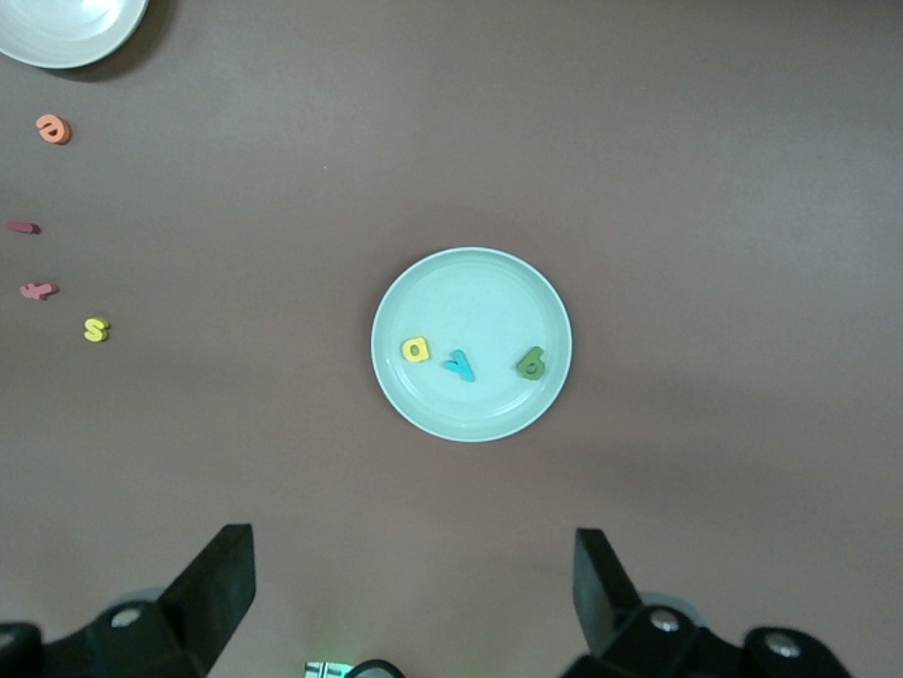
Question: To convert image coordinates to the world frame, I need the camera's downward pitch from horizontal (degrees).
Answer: Around 77°.

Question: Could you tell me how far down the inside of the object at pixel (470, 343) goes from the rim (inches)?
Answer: Around 0.7 inches.

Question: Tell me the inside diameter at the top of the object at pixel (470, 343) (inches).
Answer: Around 7.4 inches.

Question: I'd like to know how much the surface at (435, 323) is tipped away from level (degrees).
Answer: Around 2°.

